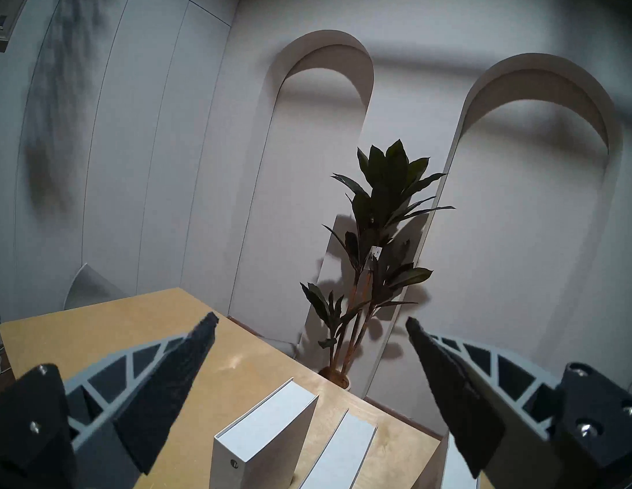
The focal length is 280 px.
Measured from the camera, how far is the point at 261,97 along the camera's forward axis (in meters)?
1.88

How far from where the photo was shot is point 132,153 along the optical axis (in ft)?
5.43

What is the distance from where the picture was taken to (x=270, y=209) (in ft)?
6.87

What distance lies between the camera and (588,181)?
3.889 feet

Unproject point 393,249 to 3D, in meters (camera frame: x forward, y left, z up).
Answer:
(1.460, -0.407, -0.027)

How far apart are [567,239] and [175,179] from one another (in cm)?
246.1

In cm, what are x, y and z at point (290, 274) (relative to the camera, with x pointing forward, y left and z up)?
(203.1, 18.6, -21.6)

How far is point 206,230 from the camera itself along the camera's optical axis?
2.16 metres

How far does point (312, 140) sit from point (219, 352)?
5.106 feet

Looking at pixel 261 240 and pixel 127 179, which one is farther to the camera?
pixel 261 240

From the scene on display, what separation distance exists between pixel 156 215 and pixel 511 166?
225.6cm

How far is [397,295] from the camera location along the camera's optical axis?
149.6 centimetres

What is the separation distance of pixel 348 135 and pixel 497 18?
1.04 meters

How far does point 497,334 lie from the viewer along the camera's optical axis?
1.43 meters

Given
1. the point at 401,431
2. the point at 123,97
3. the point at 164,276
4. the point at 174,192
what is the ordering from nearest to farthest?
the point at 401,431
the point at 123,97
the point at 174,192
the point at 164,276

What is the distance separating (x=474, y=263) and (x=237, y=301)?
177.1 cm

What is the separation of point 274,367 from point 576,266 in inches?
60.50

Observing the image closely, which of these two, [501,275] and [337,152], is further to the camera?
[337,152]

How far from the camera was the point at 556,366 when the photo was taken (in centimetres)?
126.9

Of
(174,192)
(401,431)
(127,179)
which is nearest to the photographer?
(401,431)

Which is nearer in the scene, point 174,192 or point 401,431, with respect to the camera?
point 401,431

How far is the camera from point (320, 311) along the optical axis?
4.792 feet

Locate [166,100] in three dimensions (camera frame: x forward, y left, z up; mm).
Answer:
(1728, 978, 946)
